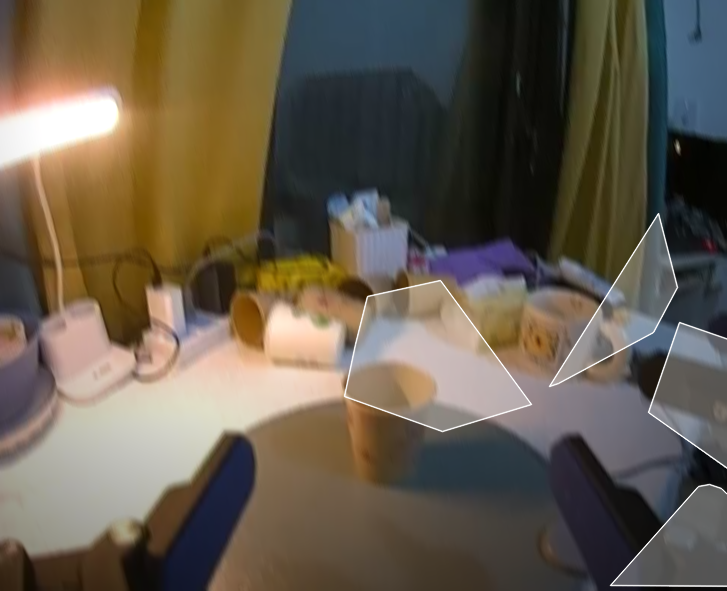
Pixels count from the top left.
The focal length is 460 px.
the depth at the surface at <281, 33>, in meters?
0.518 metres

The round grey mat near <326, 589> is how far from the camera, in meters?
0.253 metres

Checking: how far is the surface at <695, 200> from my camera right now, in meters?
1.527 metres

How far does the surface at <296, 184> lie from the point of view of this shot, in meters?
0.841 metres

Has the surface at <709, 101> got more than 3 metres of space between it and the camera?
no

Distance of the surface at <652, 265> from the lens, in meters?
1.140 metres

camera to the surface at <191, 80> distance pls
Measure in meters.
0.483 metres

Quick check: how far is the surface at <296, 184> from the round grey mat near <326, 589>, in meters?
0.716 metres

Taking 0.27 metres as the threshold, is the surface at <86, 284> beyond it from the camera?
yes

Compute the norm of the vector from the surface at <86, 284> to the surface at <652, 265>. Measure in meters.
1.335 metres

